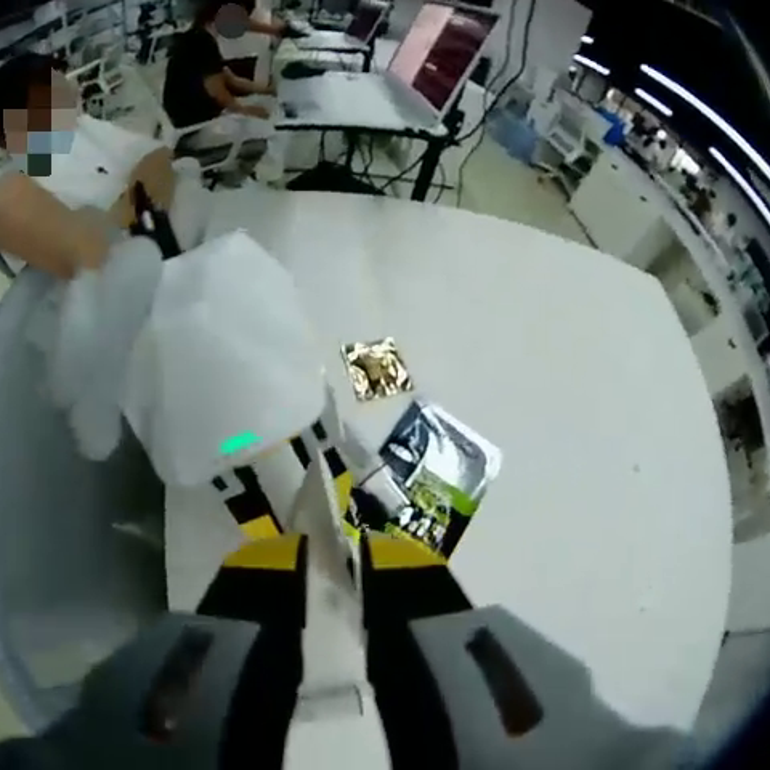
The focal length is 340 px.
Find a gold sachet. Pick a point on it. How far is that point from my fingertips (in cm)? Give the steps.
Where the fingertips would meet: pixel (365, 521), depth ~ 12.8 cm
Gold sachet: pixel (374, 366), depth ~ 35.0 cm
Forward = object depth - fingertip depth = 35.0 - 12.8 = 22.2 cm
Right of the fingertips ~ 2.8 cm
Down from the fingertips ~ -7.3 cm
Distance = sqrt(forward**2 + right**2 + down**2) = sqrt(22.2**2 + 2.8**2 + (-7.3)**2) = 23.5 cm
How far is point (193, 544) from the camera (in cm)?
25.0
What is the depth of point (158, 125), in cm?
100.1
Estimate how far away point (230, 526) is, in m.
0.263
